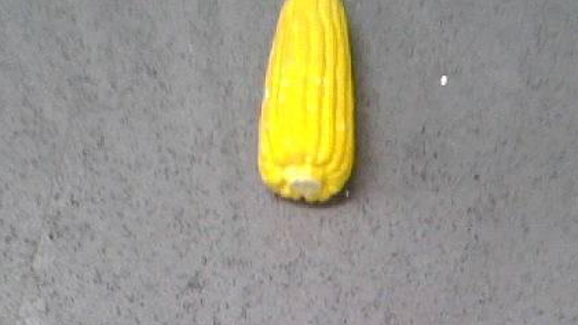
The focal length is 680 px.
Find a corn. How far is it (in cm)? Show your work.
Pixel: (308, 138)
Opposite edges: (266, 86), (352, 86)
Size in the image = 352 - 266 = 86 px
Physical size ≈ 4.8 cm
Distance = focal length · physical size / size in the image = 680 · 4.8 / 86 = 38.0 cm
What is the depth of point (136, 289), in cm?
34.2
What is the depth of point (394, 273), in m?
0.348
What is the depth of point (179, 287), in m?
0.344
